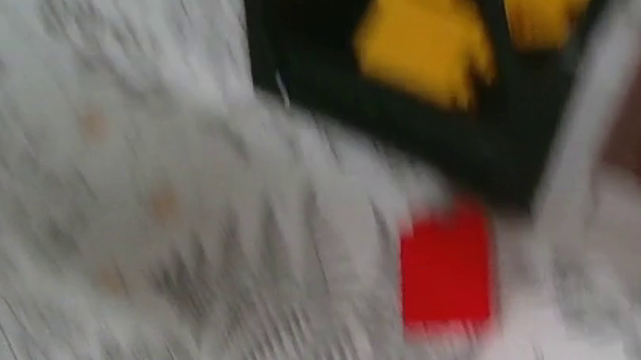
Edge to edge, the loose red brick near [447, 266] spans 0.03 m.
